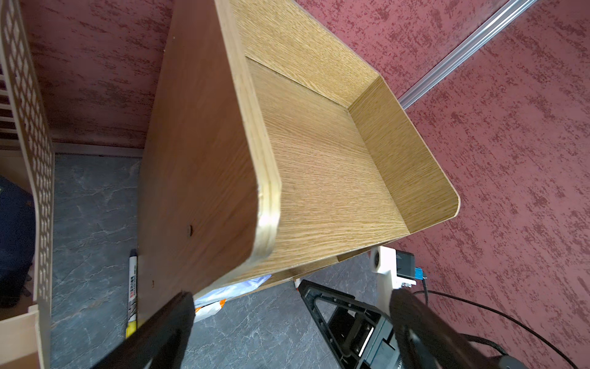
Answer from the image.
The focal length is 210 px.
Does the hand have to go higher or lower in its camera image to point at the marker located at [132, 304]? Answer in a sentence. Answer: From the wrist cam's viewpoint, getting the tool on the marker located at [132, 304] means going down.
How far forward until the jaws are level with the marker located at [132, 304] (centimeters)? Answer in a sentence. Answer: The forward offset of the marker located at [132, 304] from the gripper's fingertips along the gripper's axis is 14.9 centimeters.
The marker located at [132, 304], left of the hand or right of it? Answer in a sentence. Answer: In the photo, the marker located at [132, 304] is found to the left of the gripper.
